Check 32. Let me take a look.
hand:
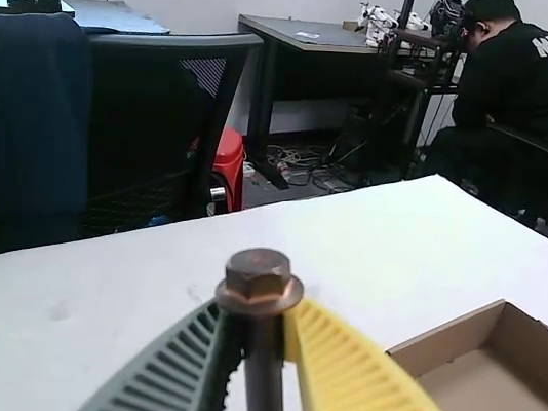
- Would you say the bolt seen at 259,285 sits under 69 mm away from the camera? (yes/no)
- No.
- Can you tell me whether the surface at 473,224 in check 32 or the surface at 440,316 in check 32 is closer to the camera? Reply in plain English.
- The surface at 440,316 in check 32, I think.
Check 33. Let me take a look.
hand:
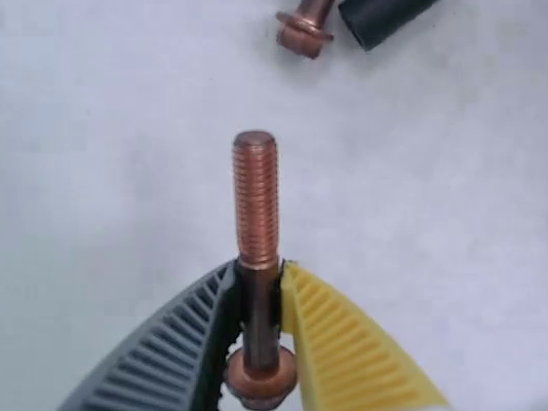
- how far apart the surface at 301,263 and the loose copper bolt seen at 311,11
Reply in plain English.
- Roughly 101 mm in a straight line.
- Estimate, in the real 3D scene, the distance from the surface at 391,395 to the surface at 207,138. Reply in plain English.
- Straight line: 124 mm.
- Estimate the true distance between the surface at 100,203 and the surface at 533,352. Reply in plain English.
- Around 202 mm.
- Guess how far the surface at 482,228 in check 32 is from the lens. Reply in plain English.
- Roughly 703 mm.
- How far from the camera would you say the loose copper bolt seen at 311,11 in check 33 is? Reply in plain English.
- About 150 mm from the camera.
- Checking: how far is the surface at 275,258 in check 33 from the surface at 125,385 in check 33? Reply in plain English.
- Roughly 46 mm.
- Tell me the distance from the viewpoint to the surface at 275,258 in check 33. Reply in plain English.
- About 118 mm from the camera.
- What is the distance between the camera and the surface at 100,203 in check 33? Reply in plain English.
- Somewhere near 195 mm.
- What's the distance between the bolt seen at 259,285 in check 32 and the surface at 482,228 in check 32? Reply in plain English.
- I get 676 mm.
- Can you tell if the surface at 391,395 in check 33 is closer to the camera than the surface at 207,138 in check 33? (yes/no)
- Yes.
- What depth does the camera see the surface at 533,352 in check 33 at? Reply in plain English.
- Close to 208 mm.
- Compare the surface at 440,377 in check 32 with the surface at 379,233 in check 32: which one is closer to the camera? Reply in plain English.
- the surface at 440,377 in check 32
